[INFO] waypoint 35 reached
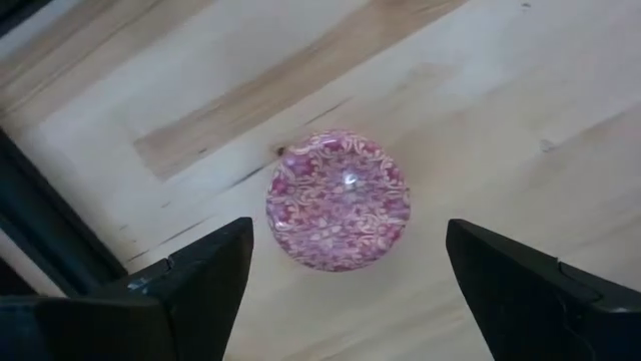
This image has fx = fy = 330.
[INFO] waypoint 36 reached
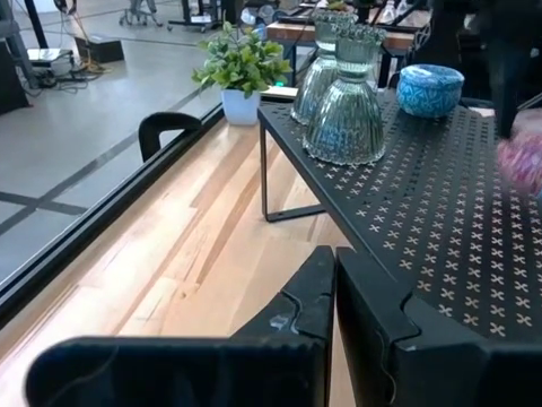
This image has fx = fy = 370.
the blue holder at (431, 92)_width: 6.0 cm
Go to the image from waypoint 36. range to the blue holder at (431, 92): 35.0 cm
